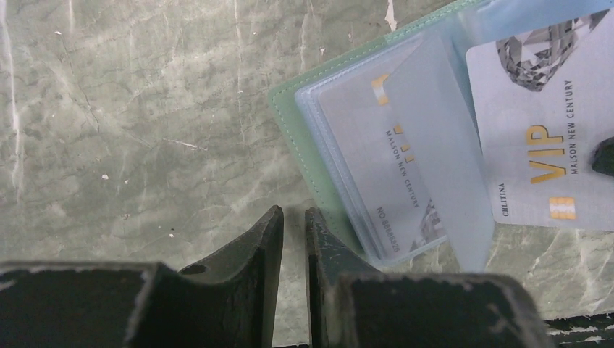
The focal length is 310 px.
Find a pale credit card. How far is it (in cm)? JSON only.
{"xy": [540, 72], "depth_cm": 11.6}
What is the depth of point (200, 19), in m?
0.137
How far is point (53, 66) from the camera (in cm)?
14.4
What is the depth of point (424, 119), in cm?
13.0
